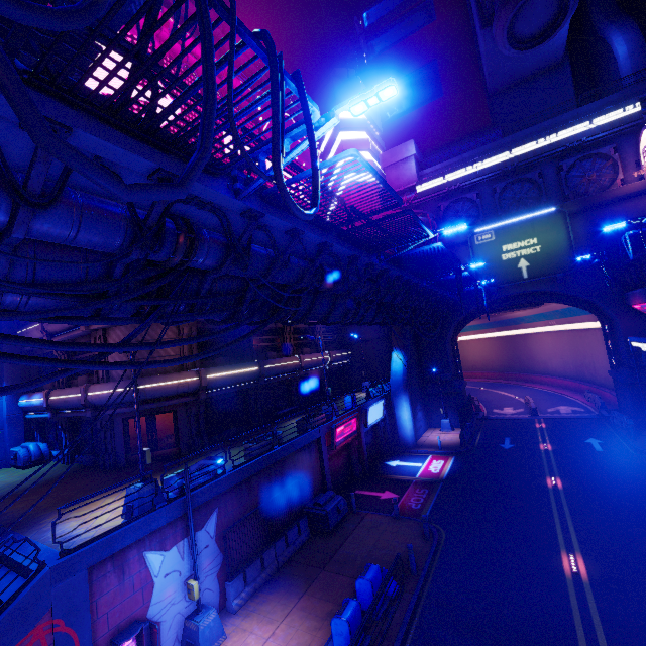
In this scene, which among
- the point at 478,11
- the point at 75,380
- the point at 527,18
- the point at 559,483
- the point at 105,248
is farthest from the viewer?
the point at 478,11

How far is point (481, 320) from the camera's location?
56.6 metres

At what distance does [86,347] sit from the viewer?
521 centimetres

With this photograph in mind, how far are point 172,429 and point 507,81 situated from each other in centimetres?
4864

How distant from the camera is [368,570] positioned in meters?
11.4

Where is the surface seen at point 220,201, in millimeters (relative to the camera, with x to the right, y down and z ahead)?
(-1946, -2311, 6137)

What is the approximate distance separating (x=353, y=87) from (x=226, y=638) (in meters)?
47.0

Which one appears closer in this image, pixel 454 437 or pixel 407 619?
pixel 407 619

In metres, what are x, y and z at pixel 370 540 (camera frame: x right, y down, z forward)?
(2.25, 10.20, 15.14)

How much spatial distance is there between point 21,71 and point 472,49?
52.0 meters

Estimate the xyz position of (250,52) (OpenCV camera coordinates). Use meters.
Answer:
(-6.43, -24.07, 28.80)

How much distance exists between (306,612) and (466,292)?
24517mm

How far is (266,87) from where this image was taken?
104ft

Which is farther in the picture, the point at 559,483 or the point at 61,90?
the point at 559,483

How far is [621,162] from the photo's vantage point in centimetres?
2738

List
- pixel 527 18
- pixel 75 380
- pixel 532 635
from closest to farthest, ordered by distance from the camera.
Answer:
pixel 532 635 < pixel 75 380 < pixel 527 18

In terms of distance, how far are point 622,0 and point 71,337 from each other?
6488 cm

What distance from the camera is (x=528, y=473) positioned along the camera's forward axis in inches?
790

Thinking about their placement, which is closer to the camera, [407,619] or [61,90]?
[61,90]

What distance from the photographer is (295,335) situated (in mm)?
29438

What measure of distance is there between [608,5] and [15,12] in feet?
171

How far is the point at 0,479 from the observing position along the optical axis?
60.8 ft

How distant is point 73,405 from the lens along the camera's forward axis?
1830 cm
